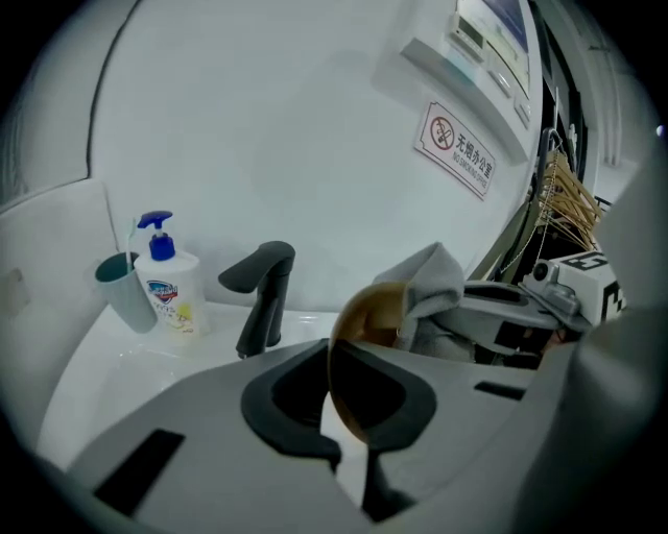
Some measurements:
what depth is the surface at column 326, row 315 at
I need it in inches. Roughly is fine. 13in
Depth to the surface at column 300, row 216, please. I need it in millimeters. 253mm
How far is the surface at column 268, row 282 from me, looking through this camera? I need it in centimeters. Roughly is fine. 18cm
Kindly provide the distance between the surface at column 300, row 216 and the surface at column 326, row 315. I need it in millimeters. 207mm
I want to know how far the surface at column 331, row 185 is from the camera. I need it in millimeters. 239mm
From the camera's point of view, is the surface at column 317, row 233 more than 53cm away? No
